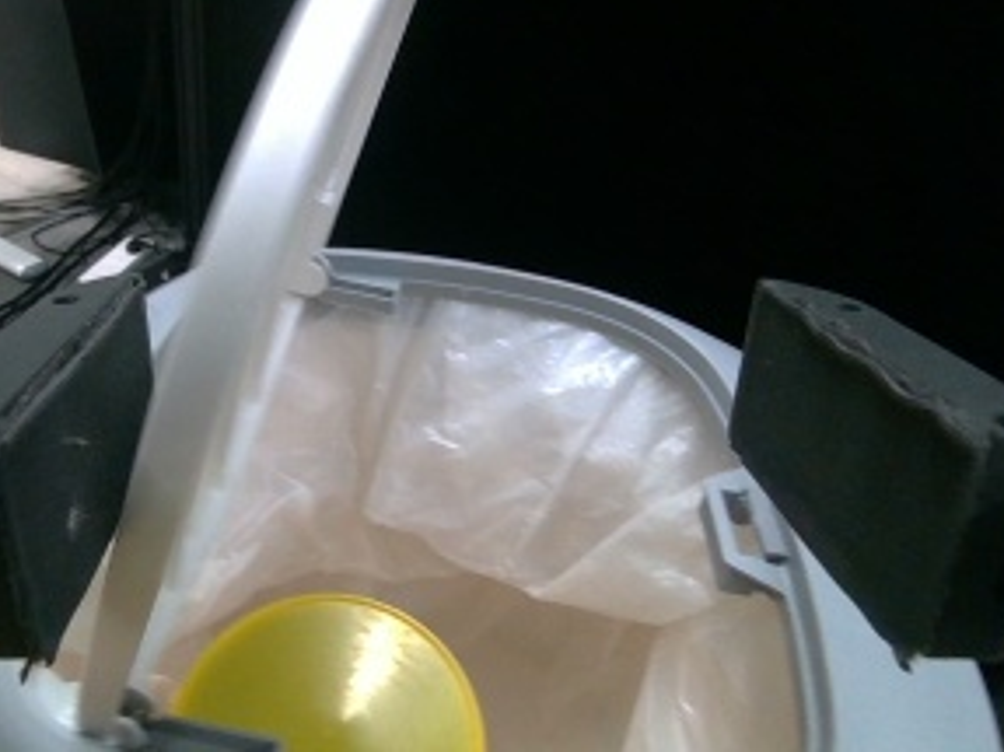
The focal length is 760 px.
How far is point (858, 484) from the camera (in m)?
0.084
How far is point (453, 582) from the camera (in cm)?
28.2
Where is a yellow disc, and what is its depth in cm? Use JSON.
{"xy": [330, 673], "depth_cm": 17.5}
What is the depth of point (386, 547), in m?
0.270
